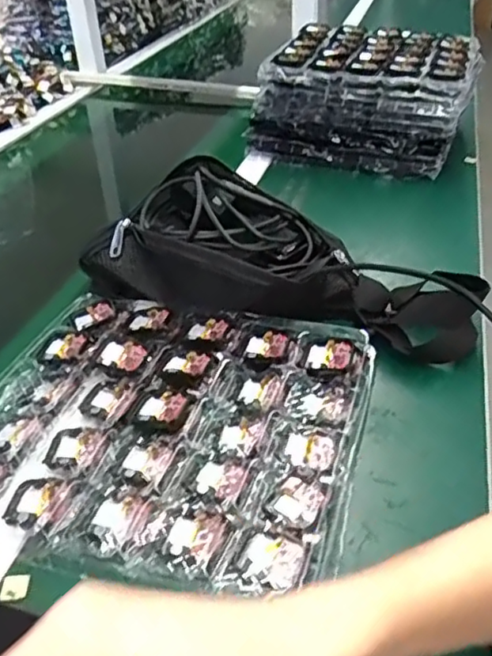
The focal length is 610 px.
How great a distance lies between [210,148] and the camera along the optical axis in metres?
1.29

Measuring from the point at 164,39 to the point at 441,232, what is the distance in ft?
3.98

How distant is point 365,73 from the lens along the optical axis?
2.758 feet

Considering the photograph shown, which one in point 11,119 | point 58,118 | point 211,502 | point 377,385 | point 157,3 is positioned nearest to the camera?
point 211,502

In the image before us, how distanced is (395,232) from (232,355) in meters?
0.45

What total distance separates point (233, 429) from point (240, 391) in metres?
0.04

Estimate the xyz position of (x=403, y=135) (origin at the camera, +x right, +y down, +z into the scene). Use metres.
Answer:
(0.218, -0.265, 0.843)

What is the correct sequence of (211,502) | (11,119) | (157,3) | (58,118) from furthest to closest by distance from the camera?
1. (157,3)
2. (58,118)
3. (11,119)
4. (211,502)

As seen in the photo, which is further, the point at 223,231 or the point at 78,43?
the point at 78,43

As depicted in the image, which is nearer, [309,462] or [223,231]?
[309,462]

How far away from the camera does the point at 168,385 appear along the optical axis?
491 mm

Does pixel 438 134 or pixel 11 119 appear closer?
pixel 438 134

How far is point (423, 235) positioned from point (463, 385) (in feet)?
1.29

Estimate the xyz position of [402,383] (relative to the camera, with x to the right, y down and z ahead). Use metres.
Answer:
(0.134, 0.048, 0.522)

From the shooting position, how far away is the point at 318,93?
867 mm

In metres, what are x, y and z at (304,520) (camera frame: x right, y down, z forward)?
(0.038, 0.126, 0.399)

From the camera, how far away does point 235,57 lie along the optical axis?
7.128 feet

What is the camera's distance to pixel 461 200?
0.85 metres

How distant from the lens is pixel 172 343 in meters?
0.53

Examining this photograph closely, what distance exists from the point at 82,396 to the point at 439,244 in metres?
0.56

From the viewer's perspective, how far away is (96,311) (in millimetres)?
573

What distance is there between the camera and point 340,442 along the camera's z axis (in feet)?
1.49

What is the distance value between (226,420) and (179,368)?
6.1 centimetres
